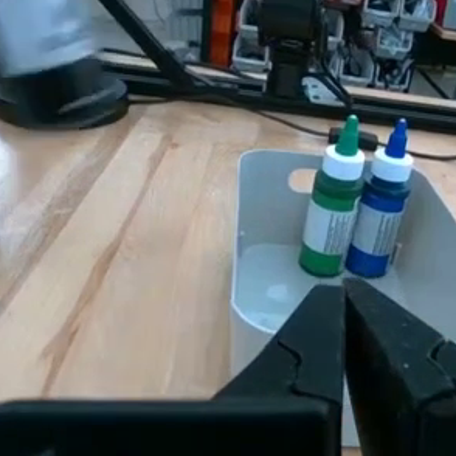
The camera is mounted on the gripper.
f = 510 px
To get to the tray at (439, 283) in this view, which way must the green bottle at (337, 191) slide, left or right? right
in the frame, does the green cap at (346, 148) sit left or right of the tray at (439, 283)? left
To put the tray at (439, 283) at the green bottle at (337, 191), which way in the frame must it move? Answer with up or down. up
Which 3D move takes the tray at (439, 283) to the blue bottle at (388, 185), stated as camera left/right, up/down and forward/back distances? left by 1.1 in, up by 2.5 in, forward by 0.9 in
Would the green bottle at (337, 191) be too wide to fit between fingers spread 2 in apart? no
